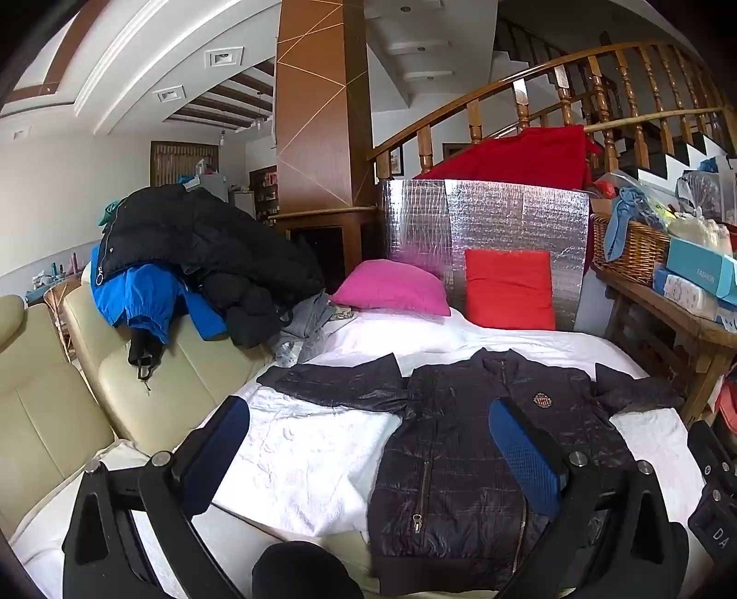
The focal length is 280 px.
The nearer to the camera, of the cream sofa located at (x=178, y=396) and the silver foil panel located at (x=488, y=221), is the cream sofa.
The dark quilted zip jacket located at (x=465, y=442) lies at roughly eighteen inches from the camera.
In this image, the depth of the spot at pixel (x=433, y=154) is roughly forty-eight inches.
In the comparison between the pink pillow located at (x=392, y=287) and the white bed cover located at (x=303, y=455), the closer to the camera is the white bed cover.
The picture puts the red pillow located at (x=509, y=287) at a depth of forty-three inches.
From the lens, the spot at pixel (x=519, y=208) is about forty-two inches away.
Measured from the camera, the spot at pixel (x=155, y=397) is twenty inches away.
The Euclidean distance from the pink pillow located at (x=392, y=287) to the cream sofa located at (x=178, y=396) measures twenty-eight inches.
